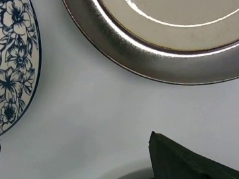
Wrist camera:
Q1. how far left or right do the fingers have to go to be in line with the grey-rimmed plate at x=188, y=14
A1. Right 9.6cm

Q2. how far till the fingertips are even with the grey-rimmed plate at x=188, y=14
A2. About 11.9cm

